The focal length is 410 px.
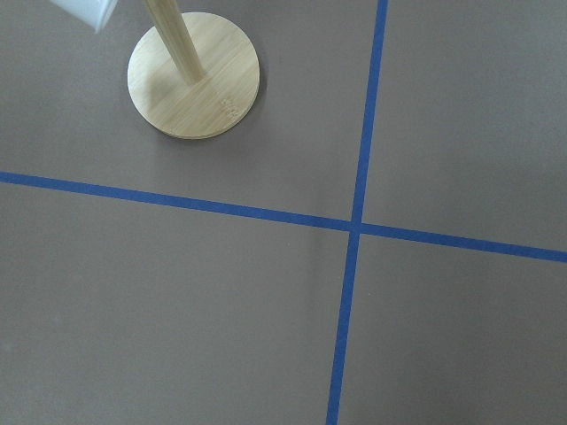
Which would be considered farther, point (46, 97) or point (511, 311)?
point (46, 97)

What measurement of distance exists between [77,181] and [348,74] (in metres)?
0.282

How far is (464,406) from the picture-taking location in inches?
14.43

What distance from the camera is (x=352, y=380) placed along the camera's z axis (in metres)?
0.370

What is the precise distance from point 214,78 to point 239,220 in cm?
13.8

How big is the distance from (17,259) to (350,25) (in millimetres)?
393

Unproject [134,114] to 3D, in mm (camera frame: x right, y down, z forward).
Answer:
(-146, -98, 402)

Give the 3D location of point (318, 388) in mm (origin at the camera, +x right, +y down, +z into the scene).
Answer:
(31, 155, 369)

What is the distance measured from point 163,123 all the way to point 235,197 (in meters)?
0.098

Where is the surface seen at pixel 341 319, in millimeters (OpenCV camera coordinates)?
(53, 95, 376)

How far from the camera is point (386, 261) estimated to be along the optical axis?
0.383 m

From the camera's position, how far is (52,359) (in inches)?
14.65

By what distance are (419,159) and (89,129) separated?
321mm

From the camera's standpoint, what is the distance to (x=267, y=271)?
38.2 centimetres

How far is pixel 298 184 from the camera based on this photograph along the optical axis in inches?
15.46

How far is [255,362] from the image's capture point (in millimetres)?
372

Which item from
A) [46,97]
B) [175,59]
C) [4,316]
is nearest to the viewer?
[175,59]

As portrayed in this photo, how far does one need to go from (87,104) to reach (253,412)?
331mm

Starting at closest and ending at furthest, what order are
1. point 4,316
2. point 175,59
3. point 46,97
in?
1. point 175,59
2. point 4,316
3. point 46,97

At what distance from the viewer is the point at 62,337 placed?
0.374m

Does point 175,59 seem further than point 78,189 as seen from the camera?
No

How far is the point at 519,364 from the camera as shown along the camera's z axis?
14.62 inches
